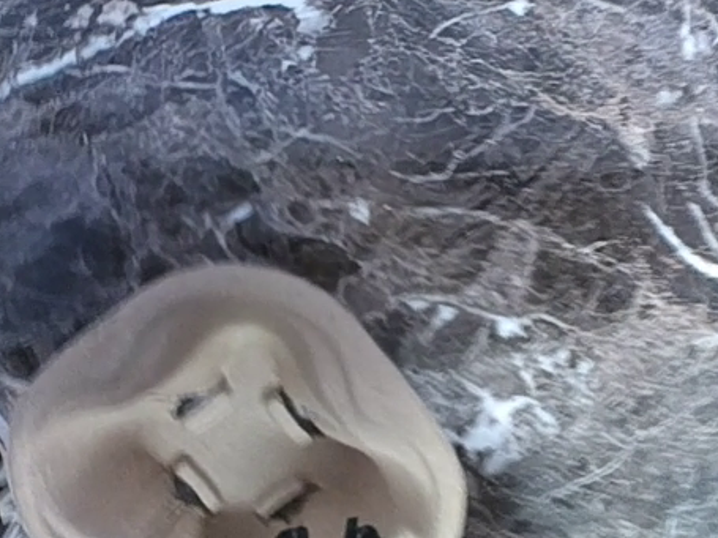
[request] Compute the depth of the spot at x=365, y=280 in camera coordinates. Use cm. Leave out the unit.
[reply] 16.6
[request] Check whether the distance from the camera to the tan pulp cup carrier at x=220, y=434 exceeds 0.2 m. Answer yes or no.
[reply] no
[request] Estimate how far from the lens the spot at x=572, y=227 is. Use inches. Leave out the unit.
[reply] 6.8
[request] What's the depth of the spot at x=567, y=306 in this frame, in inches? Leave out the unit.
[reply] 6.8
